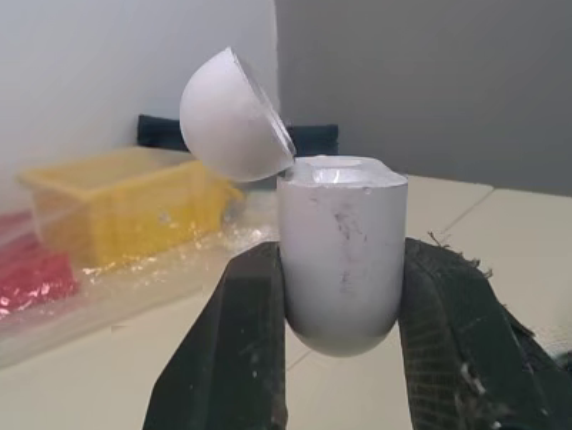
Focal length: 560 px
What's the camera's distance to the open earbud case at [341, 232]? It's about 8.2 centimetres away.
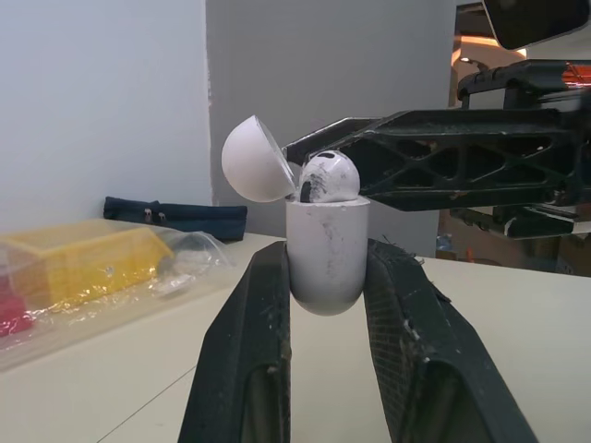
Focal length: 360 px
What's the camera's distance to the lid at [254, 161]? It's about 8.5 centimetres away.
